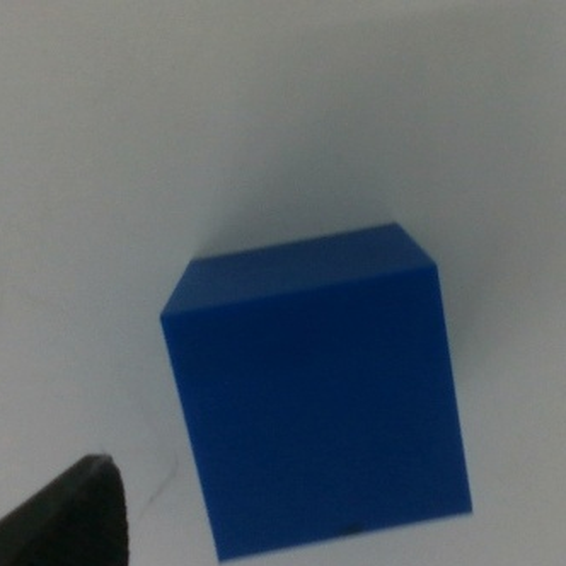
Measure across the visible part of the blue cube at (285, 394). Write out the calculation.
Physical size ≈ 5.0 cm
Endpoints: (185, 415), (449, 362)
Apparent size = √((449 - 185)² + (415 - 362)²) = 269 px
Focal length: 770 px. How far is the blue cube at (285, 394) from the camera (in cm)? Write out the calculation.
Distance = focal length × physical size / apparent size = 770 × 5.0 / 269 = 14.3 cm
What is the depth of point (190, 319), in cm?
13.8
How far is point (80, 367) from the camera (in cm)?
19.1
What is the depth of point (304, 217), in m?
0.18
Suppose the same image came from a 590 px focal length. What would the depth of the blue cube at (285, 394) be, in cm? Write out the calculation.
Distance = focal length × physical size / apparent size = 590 × 5.0 / 269 = 11.0 cm
